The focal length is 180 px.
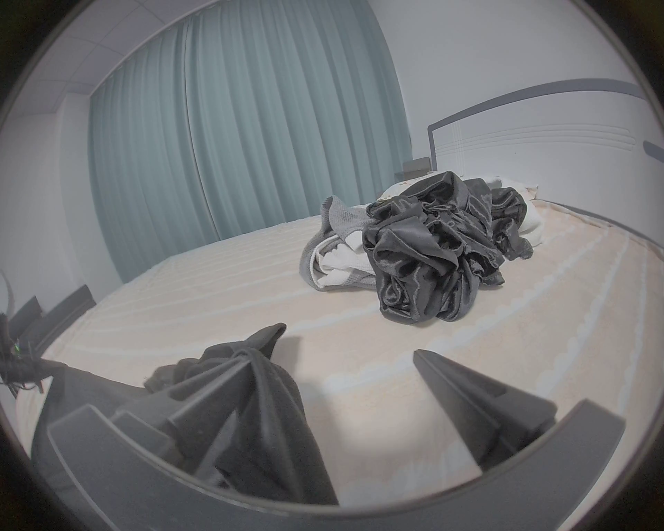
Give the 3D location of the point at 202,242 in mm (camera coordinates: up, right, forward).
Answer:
(205, -1115, 1345)

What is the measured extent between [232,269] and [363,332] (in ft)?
1.28

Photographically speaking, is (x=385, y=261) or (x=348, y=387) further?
(x=385, y=261)

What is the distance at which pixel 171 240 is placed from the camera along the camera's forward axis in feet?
4.27

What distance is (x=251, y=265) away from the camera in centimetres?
42.1

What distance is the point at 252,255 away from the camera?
506 millimetres

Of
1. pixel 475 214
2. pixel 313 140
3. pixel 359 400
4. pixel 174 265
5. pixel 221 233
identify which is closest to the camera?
pixel 359 400

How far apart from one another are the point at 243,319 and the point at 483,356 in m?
0.26

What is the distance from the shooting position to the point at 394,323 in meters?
0.16

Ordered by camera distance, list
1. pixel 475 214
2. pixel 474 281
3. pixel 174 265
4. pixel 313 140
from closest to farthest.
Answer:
pixel 474 281 → pixel 475 214 → pixel 174 265 → pixel 313 140

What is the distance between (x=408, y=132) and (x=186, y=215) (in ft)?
6.46

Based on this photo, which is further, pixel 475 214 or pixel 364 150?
pixel 364 150

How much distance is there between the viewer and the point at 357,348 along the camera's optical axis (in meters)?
0.15

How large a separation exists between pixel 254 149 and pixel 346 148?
2.254 ft

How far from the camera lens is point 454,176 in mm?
209

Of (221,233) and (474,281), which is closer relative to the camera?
(474,281)

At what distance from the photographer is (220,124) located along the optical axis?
100.7 centimetres

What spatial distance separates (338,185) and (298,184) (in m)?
0.30

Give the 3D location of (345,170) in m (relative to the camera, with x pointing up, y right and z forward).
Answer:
(0.723, 0.107, 1.263)

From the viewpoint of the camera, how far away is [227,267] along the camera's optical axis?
0.45 meters

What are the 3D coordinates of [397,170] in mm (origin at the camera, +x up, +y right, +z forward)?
(803, 561, 1346)

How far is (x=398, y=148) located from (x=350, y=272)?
1.52 metres

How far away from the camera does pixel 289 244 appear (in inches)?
20.71
